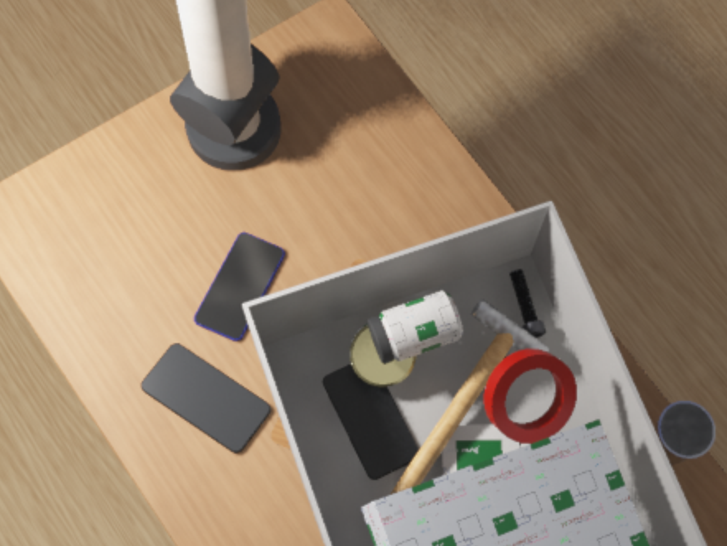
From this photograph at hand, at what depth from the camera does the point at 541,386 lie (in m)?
1.474

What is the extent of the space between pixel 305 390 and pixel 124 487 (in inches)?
37.01

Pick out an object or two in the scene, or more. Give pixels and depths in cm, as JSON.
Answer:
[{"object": "phone", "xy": [206, 398], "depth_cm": 146.5}, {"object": "hammer", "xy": [469, 390], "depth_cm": 142.4}, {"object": "bolt", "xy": [526, 304], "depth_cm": 149.0}]

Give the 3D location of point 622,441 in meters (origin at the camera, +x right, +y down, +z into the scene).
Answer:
(0.330, 0.215, 1.405)

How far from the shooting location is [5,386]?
92.61 inches

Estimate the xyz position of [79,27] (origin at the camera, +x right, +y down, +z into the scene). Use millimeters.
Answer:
(-644, -561, 2646)

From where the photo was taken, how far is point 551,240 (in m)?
1.422

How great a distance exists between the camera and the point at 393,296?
4.902 feet

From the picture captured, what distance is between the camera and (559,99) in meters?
2.589

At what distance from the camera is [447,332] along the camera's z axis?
1375 mm

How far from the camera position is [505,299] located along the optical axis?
151.7 cm

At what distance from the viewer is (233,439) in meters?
1.446
